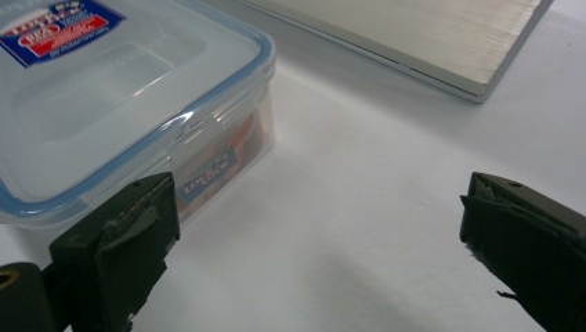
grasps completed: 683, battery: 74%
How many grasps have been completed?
683 grasps have been completed.
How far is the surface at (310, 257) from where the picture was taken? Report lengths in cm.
I'd estimate 15.1 centimeters.
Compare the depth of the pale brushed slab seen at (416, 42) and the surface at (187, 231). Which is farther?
That would be the pale brushed slab seen at (416, 42).
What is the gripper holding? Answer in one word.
Nothing
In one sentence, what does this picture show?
Two dark gripper fingers are spread open over a white surface that holds a clear lidded container and a flat, pale slab.
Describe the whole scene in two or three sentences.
A clear plastic container with a blue-edged lid and a red and blue label sits at the upper left of a white surface. A flat, pale slab with a brushed look and a grey edge lies at the upper right. Two dark gripper fingers with ragged coverings reach in from the lower left and the right.
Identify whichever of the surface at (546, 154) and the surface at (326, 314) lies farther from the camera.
The surface at (546, 154).
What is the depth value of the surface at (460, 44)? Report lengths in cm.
Maybe 21.9 centimeters.
